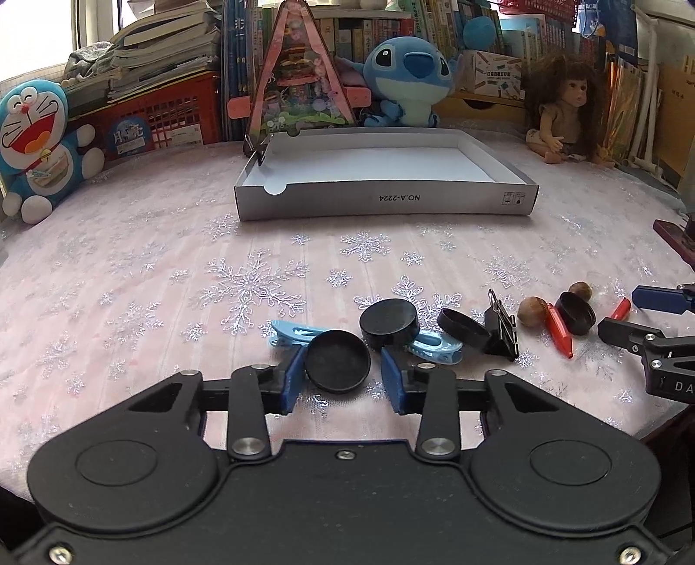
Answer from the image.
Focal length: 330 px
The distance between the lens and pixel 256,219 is 11 in.
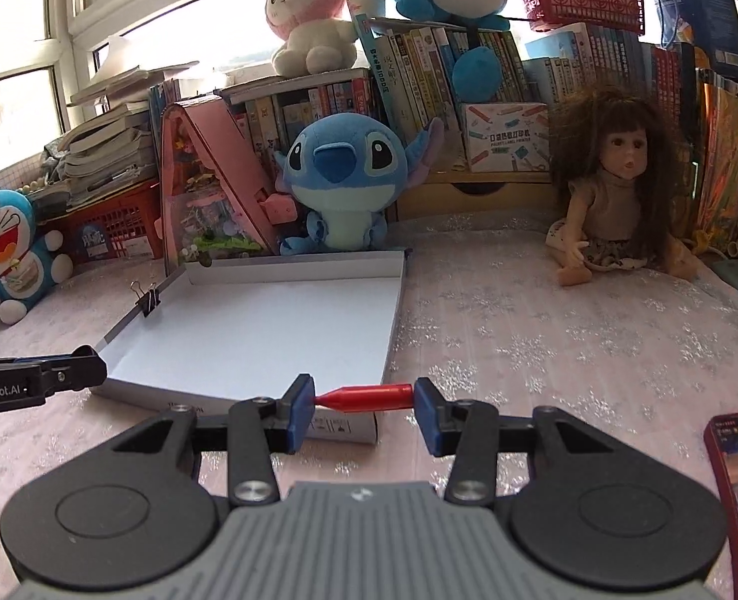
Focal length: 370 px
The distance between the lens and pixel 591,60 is 15 in.
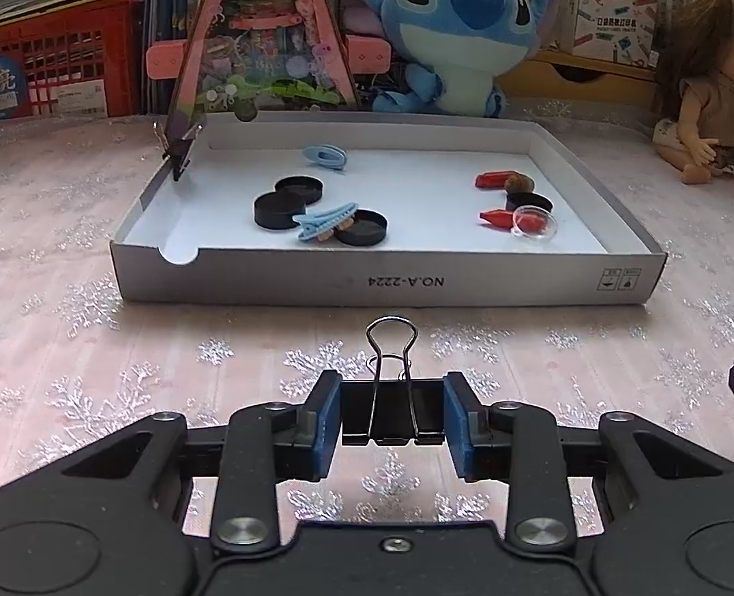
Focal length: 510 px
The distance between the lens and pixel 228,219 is 13 in.
